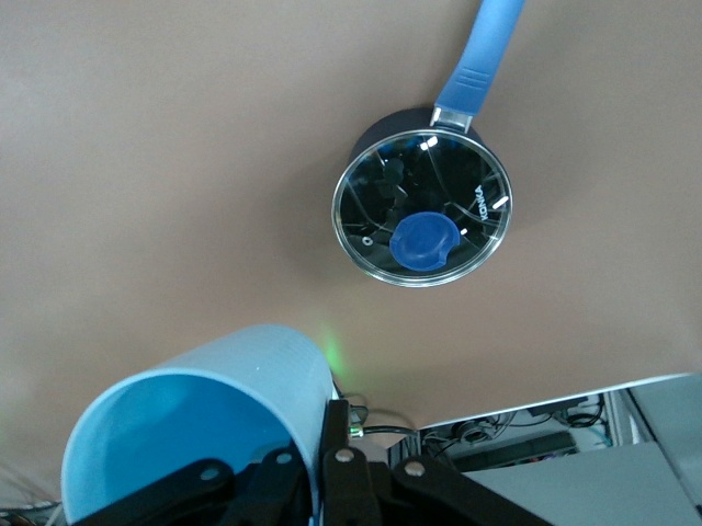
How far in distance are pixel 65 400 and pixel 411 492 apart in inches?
35.11

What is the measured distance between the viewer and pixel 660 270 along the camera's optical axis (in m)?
0.53

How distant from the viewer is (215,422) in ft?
0.61

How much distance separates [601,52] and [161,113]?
44.3 cm

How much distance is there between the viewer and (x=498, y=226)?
40.2 cm

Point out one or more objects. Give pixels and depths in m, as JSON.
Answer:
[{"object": "greyer blue cup", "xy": [207, 406], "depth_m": 0.183}]

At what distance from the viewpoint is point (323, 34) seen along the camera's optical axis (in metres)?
0.40

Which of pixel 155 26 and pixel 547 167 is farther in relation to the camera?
pixel 547 167

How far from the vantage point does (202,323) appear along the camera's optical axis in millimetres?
637

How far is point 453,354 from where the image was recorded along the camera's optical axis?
0.64 meters

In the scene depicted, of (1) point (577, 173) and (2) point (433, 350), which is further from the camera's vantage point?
(2) point (433, 350)

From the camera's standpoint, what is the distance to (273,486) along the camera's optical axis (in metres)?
0.10

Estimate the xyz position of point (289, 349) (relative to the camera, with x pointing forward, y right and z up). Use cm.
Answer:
(16.0, -2.4, -3.2)

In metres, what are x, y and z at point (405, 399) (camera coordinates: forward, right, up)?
(0.713, 0.087, -0.227)

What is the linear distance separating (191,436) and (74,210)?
0.48 metres

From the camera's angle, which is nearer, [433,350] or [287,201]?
[287,201]

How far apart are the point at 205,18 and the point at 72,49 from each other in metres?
0.14

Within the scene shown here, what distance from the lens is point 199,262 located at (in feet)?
1.87
